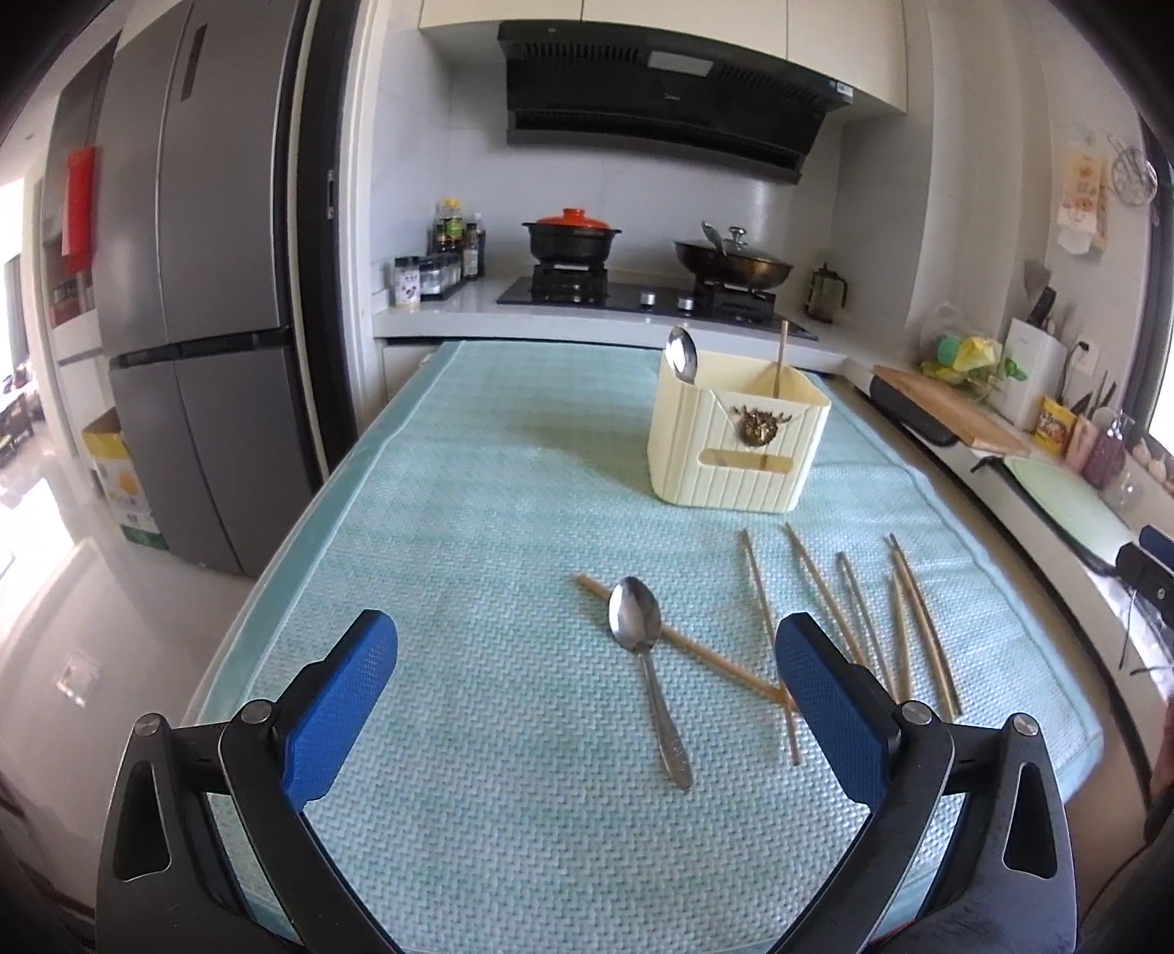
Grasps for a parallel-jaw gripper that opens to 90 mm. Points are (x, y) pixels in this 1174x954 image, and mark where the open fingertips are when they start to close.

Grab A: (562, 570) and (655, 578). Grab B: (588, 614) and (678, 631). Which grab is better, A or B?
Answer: B

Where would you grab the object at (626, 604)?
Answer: [[594, 610], [674, 627]]

